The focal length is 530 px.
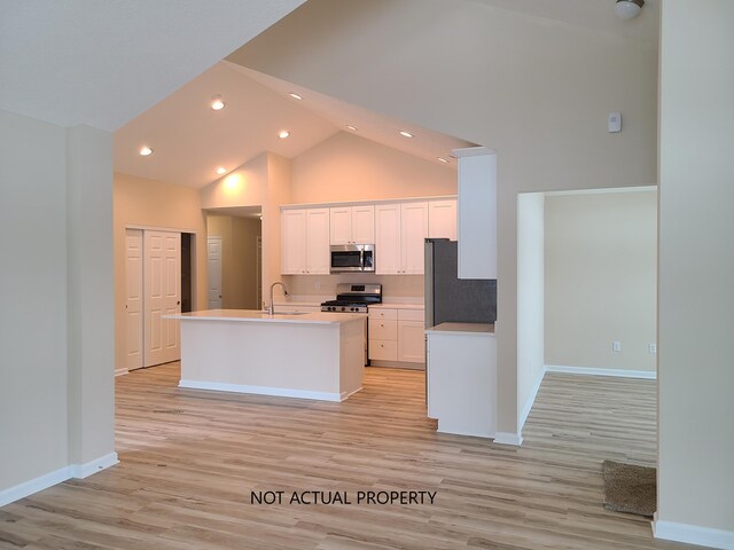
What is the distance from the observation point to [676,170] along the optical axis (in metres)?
2.70

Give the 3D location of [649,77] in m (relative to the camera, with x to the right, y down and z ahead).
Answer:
(2.03, -1.42, 3.78)

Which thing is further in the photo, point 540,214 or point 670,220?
point 540,214

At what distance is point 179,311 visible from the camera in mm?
8133

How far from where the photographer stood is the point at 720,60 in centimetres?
262

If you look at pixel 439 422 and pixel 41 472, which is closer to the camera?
pixel 41 472

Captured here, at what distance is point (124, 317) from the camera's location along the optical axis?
23.5ft

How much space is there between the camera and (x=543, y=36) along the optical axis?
4.09 m

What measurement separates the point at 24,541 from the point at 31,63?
102 inches

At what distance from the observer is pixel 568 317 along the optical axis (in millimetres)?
6902

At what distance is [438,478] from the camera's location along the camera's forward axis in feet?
11.6

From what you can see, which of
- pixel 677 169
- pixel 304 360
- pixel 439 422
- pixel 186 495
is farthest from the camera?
pixel 304 360

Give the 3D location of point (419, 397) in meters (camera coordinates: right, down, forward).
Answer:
(0.57, 1.34, 5.78)

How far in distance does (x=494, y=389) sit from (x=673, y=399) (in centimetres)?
175

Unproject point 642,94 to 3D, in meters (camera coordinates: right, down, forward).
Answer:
(1.99, -1.30, 3.80)

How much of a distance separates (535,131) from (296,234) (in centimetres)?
485

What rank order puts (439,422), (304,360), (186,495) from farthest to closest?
(304,360)
(439,422)
(186,495)

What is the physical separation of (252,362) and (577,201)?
14.9ft

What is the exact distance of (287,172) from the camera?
8641 millimetres

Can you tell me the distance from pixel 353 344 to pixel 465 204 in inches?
86.9

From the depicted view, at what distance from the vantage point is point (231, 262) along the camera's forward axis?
10406 mm

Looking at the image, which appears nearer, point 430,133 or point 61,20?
point 61,20

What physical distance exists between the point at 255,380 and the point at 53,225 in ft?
9.93
